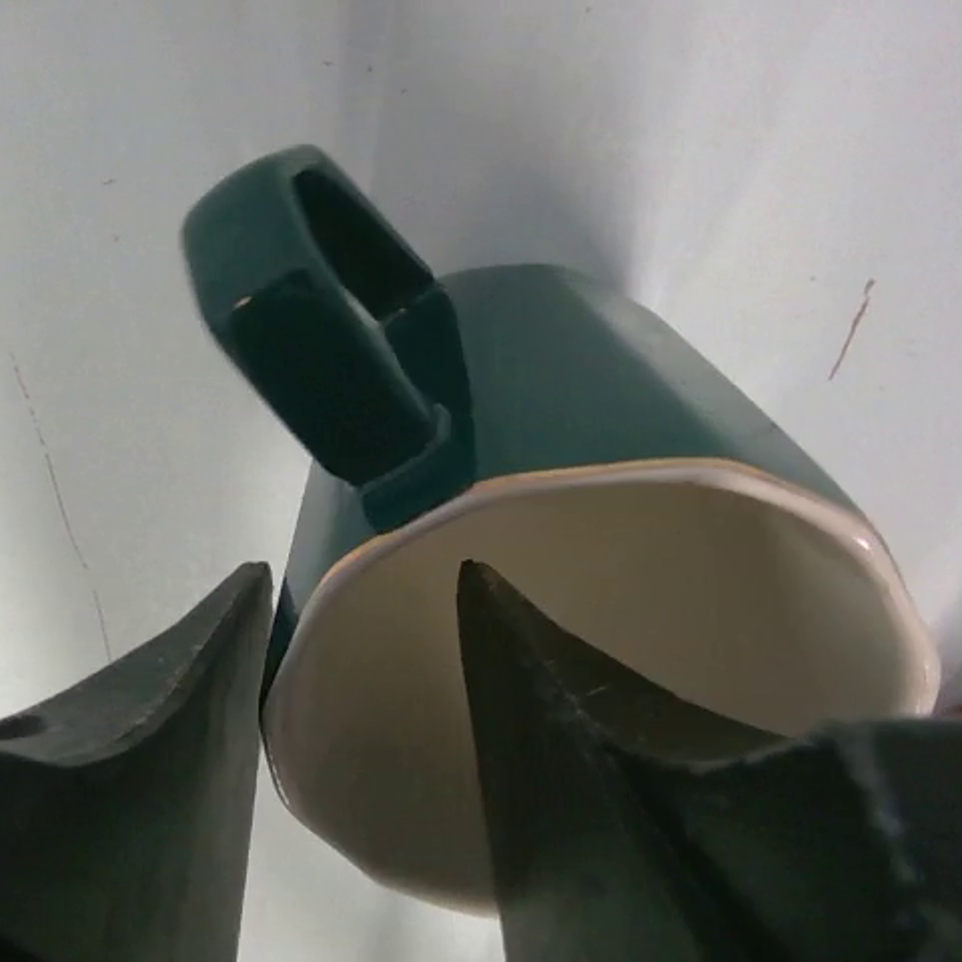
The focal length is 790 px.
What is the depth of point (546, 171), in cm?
16.8
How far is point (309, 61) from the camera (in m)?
0.156
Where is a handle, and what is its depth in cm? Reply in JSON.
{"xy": [301, 269], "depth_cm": 8.9}
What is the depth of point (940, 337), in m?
0.190
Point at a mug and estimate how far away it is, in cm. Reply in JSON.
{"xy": [510, 419], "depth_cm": 9.5}
